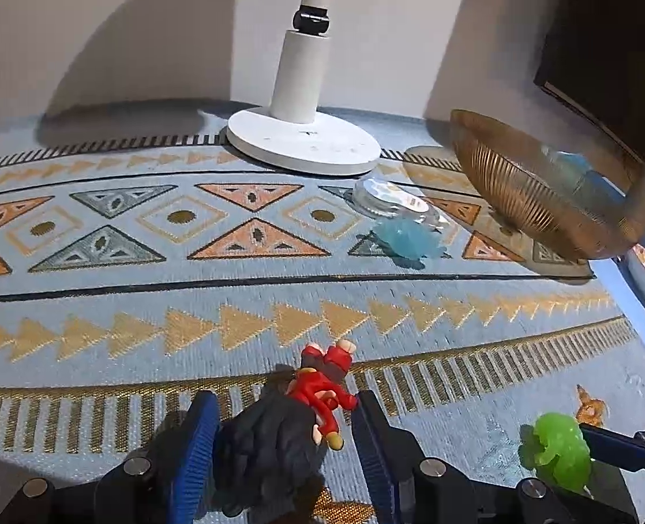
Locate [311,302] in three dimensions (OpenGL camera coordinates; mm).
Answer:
(-6, -21, -186)

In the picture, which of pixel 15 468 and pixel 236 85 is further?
pixel 236 85

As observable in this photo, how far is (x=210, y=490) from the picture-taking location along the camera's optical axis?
101mm

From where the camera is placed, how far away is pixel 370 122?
1.489 feet

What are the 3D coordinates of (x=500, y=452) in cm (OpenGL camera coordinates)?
(9.1, -8.9, -14.1)

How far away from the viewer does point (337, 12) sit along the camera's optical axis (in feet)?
1.149

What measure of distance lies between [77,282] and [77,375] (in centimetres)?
6.0

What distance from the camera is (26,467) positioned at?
0.267 feet

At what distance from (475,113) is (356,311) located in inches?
14.54

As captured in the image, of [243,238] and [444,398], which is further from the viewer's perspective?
[243,238]

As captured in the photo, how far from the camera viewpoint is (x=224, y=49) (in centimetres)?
35.0

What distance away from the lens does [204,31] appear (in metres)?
0.326

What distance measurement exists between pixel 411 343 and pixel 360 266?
0.060 metres

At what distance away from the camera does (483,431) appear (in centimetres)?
14.8

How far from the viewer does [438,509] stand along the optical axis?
5.9 cm

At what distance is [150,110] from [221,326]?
32.2cm

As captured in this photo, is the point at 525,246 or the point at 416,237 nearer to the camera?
the point at 416,237

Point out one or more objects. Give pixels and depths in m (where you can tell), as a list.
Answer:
- red suit (314, 388): 0.114 m
- clear packet (396, 200)
